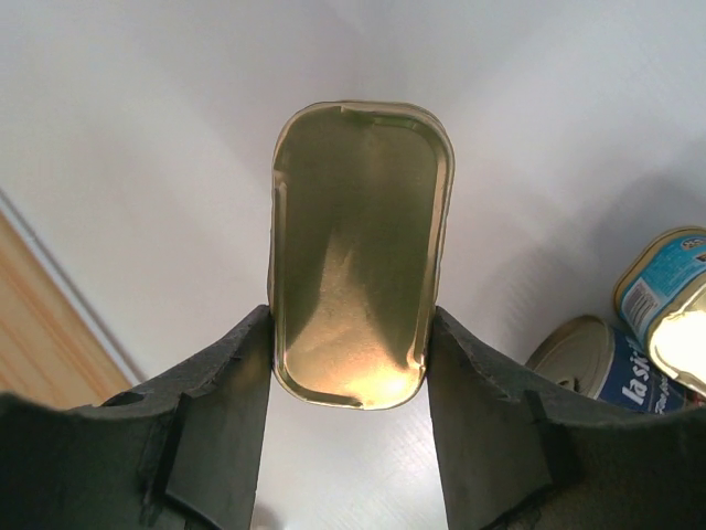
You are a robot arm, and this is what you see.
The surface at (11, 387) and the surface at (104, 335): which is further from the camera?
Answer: the surface at (104, 335)
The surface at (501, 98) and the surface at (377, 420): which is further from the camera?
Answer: the surface at (377, 420)
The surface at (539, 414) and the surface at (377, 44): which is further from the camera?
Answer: the surface at (377, 44)
